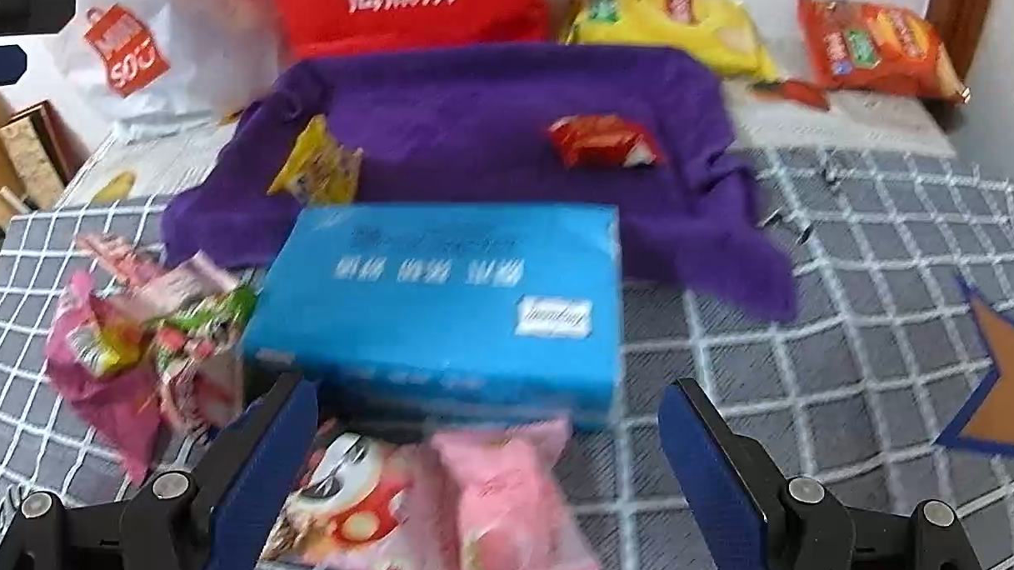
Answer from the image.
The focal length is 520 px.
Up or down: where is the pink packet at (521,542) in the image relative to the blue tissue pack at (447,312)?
down
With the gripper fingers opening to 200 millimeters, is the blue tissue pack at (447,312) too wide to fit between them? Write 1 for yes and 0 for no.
0
